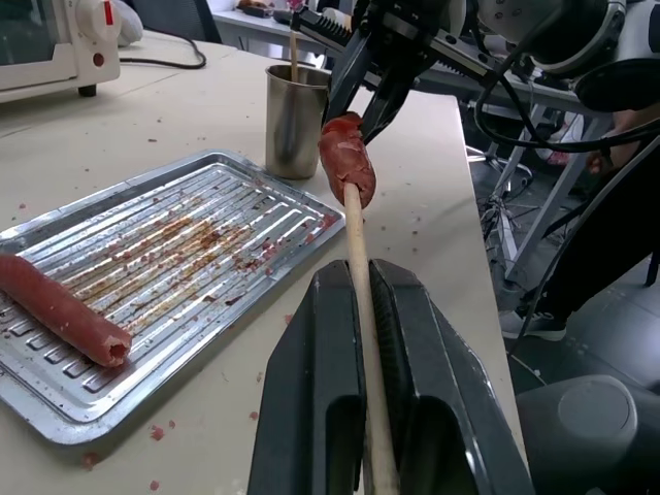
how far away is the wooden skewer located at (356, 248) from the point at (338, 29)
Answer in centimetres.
Best guess: 20.2 centimetres.
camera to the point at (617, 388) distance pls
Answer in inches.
Roughly 13.4 inches from the viewpoint.
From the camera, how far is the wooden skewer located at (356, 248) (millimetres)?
Estimated at 107 millimetres.
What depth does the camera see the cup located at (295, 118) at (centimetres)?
I'd say 33.9 centimetres.
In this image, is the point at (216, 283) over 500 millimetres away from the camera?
nope
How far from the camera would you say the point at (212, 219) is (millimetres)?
About 282 millimetres.
